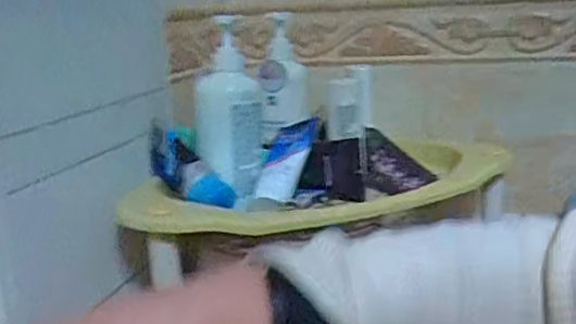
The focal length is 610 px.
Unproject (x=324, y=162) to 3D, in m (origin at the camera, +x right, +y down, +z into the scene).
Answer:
(0.041, 0.001, 0.693)

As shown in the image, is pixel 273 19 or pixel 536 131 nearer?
pixel 273 19

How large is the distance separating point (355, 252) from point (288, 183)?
1.127ft

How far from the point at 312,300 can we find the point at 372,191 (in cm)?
44.0

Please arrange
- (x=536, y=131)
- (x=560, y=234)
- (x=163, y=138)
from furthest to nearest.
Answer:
1. (x=536, y=131)
2. (x=163, y=138)
3. (x=560, y=234)

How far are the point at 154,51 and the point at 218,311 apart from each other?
56.5 cm

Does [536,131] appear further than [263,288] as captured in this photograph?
Yes

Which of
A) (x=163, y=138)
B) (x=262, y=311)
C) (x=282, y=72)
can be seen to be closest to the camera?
(x=262, y=311)

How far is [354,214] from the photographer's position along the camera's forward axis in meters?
0.589

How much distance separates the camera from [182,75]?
0.748 metres

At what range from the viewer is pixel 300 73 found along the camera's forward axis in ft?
2.396

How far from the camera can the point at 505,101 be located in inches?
30.96

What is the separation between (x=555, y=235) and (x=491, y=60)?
0.478 metres

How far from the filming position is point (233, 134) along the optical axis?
0.646 m

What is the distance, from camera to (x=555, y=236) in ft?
1.089

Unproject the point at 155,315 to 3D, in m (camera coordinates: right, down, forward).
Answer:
(-0.058, 0.067, 0.268)

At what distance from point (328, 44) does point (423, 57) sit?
5.61 inches

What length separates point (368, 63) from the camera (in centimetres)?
78.4

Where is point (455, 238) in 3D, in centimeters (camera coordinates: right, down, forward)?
(9.2, 4.2, 33.5)

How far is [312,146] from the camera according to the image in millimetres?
675

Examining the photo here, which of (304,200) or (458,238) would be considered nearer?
(458,238)

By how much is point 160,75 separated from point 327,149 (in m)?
0.260

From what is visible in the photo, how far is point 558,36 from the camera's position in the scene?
0.677 meters
